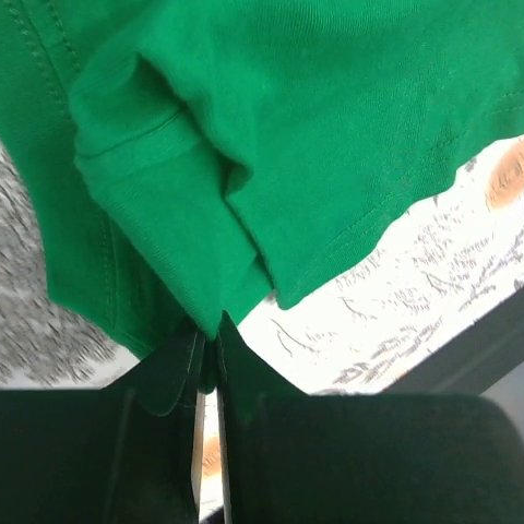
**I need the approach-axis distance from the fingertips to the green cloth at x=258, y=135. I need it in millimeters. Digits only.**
44

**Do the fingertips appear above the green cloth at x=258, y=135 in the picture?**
no

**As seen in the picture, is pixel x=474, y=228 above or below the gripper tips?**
above

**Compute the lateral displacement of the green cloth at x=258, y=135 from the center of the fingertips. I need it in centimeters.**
1.7 to the right

